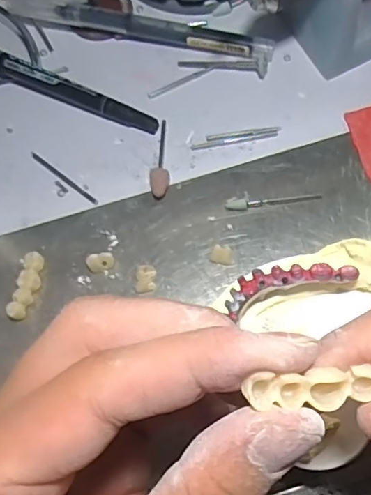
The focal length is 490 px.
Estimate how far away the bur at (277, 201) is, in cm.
23.9
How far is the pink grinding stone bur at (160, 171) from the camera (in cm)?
24.7
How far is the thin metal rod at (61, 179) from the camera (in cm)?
24.8
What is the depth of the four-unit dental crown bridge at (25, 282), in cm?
23.0
